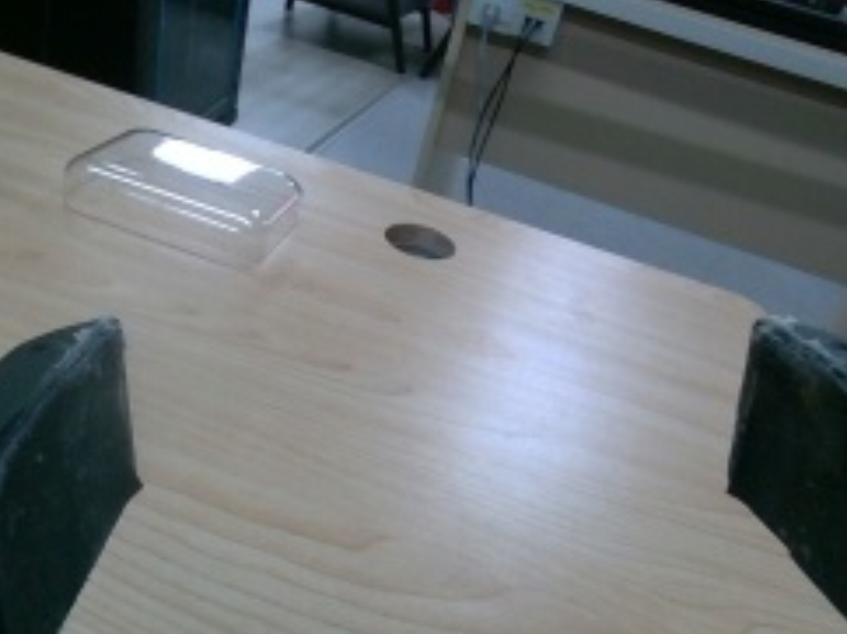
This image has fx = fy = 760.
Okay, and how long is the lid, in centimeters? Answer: 13.8
